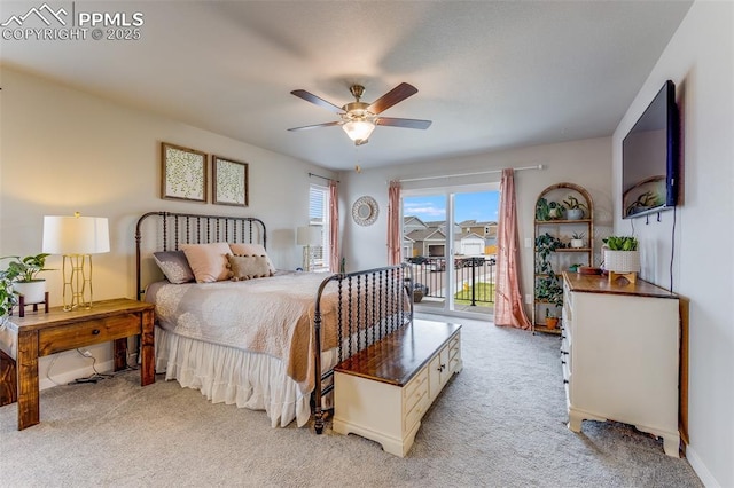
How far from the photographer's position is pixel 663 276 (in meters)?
2.25

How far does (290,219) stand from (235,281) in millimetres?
2043

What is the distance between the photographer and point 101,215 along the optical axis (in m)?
3.02

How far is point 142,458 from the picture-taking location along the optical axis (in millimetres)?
1851

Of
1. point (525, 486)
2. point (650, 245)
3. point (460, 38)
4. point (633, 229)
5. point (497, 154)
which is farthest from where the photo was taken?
point (497, 154)

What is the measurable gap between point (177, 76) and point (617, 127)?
4.49 m

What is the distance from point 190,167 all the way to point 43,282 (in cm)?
180

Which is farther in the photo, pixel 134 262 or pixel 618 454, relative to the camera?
pixel 134 262

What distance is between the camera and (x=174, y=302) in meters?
2.90

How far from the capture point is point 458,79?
2633mm

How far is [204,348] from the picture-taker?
106 inches

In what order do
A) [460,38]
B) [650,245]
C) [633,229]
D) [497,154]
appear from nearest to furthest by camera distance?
1. [460,38]
2. [650,245]
3. [633,229]
4. [497,154]

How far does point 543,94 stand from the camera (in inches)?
114

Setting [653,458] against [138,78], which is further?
[138,78]

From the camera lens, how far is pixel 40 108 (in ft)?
8.71

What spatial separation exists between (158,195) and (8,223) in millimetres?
1163

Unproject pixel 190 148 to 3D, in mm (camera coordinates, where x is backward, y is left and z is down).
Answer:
(-3742, 2016, -1096)

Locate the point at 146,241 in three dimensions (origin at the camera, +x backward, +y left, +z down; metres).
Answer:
(-3.39, 2.29, -0.03)

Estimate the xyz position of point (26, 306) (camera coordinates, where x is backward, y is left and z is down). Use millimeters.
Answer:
(-2561, 2664, 490)

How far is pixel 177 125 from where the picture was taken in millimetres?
3598

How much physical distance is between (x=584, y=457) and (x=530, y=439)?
11.0 inches

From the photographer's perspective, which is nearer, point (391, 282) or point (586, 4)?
point (586, 4)

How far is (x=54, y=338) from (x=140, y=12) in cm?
220
